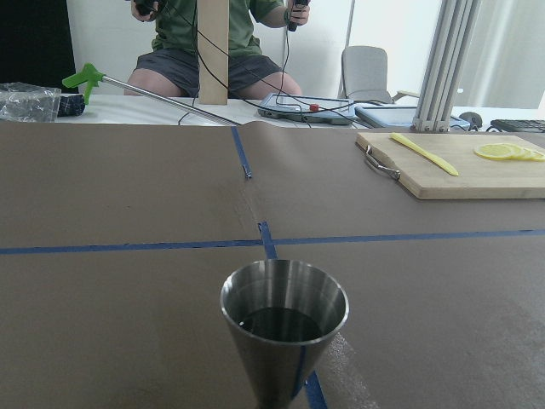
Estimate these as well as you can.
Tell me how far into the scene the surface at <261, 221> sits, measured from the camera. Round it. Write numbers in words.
seventeen inches
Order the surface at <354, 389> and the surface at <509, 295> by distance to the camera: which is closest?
the surface at <354, 389>
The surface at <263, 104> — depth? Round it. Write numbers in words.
forty-nine inches
